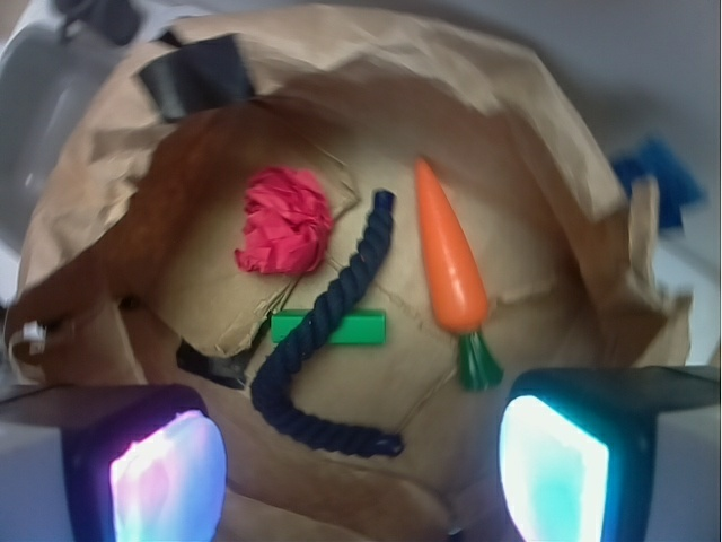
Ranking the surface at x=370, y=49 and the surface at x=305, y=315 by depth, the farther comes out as the surface at x=305, y=315.
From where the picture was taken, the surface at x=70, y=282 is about 14.4 cm away.
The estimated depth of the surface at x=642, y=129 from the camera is 20.0 cm.
